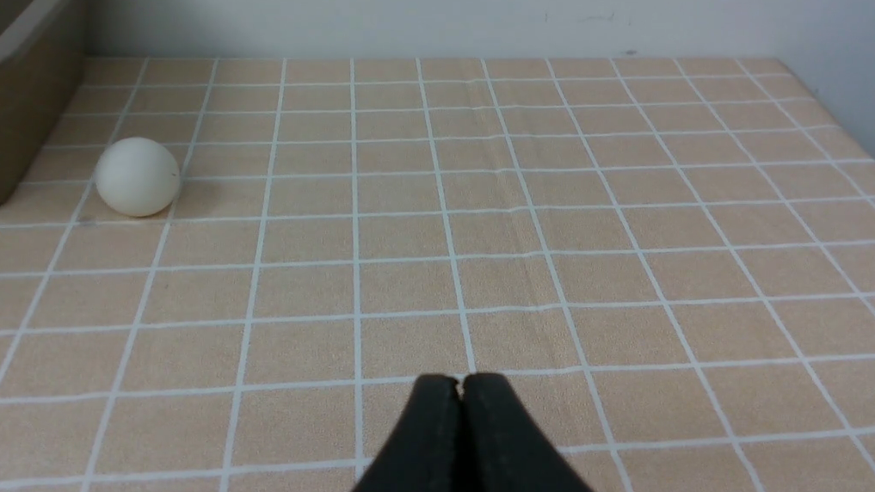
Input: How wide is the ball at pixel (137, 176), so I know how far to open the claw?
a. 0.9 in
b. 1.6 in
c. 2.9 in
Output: b. 1.6 in
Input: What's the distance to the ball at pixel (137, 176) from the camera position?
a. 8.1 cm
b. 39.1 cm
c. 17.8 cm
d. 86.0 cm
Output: b. 39.1 cm
